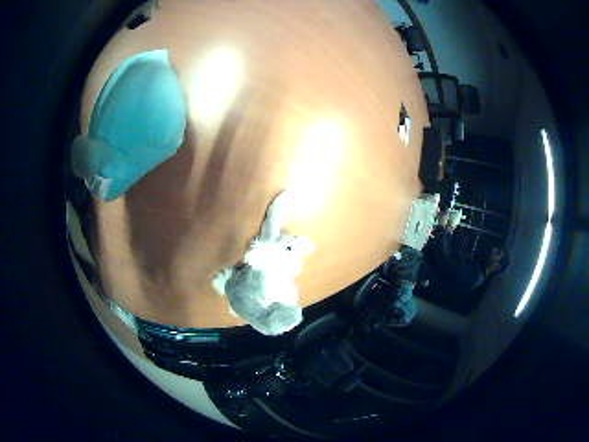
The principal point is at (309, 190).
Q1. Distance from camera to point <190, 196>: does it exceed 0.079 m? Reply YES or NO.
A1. YES

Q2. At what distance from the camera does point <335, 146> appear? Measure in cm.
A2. approximately 26.0 cm

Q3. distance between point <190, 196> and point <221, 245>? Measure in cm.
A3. approximately 8.2 cm

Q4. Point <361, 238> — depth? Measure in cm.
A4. approximately 42.3 cm

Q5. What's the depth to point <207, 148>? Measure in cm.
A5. approximately 13.4 cm

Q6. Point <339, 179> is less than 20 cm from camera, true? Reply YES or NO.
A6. NO

